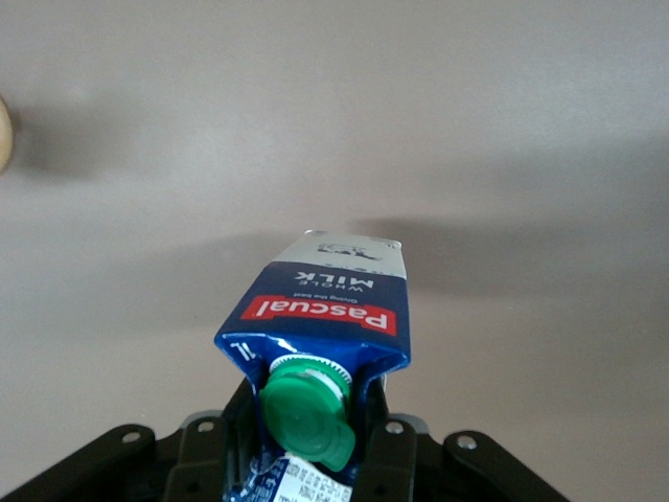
**Tell me the distance from the camera to the milk near x=318, y=314. Roughly is fine.**
Roughly 144 mm

**Depth reading at pixel x=597, y=347? Roughly is fine.**
Roughly 449 mm

**Which is farther away in this picture, pixel x=302, y=18 or pixel x=115, y=275?**
Pixel x=115, y=275

**Please report the distance between the lens and pixel x=648, y=109. Roughly is fine.**
Roughly 389 mm

**Looking at this photo, what's the depth of pixel x=503, y=53? Roughly is fine.**
Roughly 385 mm

**i need the depth for pixel x=194, y=269
Roughly is fine.**
Roughly 455 mm

